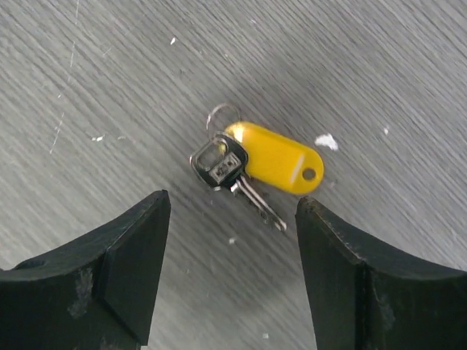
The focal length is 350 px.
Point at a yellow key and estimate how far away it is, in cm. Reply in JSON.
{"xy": [286, 164], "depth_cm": 15.5}
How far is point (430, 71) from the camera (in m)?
0.155
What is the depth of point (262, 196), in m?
0.161
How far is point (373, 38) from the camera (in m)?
0.154
